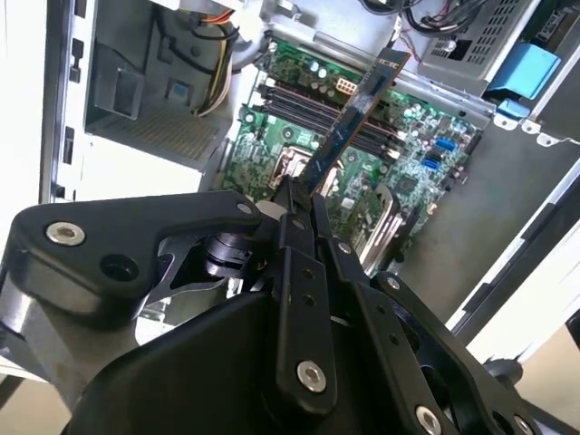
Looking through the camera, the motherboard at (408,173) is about 0.402 m away.
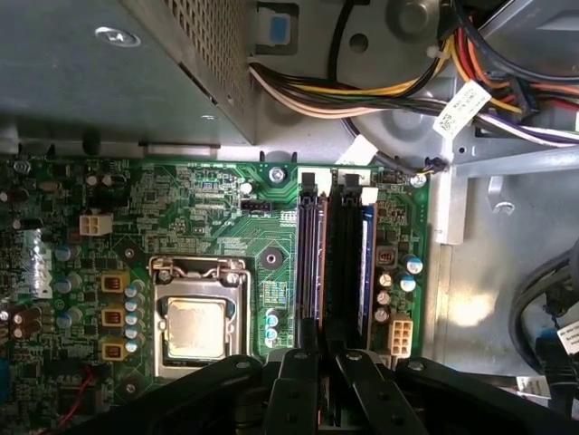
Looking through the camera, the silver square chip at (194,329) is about 0.187 m away.
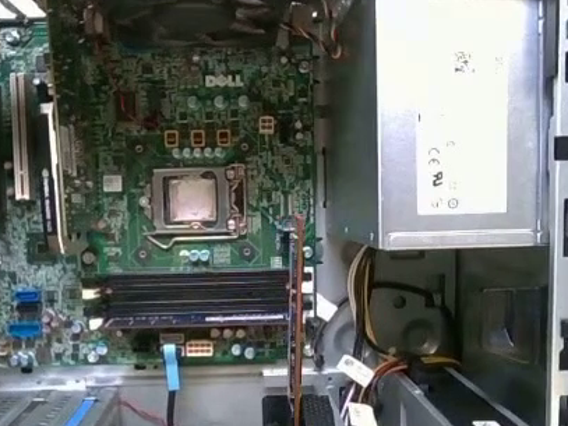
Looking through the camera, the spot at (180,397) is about 0.412 m away.
